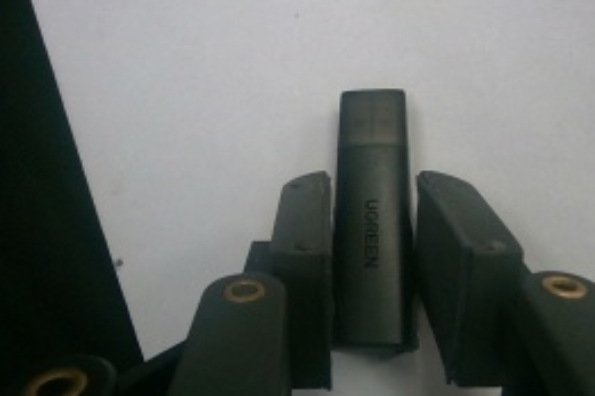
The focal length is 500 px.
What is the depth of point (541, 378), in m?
0.06
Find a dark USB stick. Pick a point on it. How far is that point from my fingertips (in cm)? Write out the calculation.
Where the fingertips would meet: at (378, 253), depth ~ 11.2 cm
Dark USB stick: at (372, 146), depth ~ 10.2 cm
Forward = object depth - fingertip depth = 10.2 - 11.2 = -1.0 cm
Right of the fingertips ~ -0.2 cm
Down from the fingertips ~ -2.3 cm
Distance = sqrt(forward**2 + right**2 + down**2) = sqrt((-1.0)**2 + (-0.2)**2 + (-2.3)**2) = 2.5 cm
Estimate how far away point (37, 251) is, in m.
0.20
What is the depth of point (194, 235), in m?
0.12
